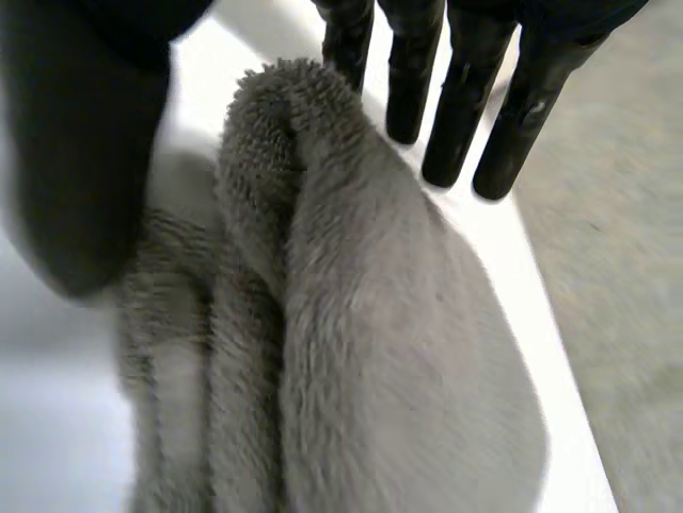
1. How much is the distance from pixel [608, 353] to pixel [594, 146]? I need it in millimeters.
339 millimeters.
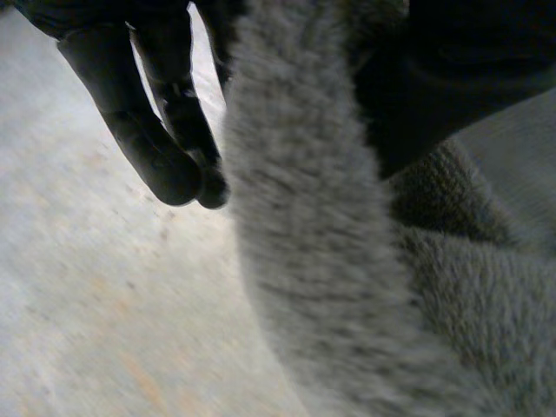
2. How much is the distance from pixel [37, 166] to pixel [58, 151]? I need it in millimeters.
52 millimeters.
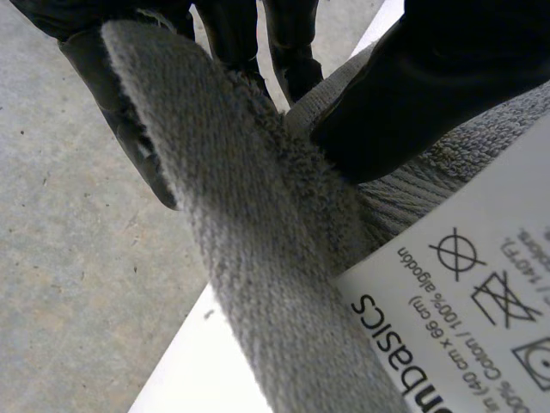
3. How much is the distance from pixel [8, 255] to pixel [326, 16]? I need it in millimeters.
666 millimeters.
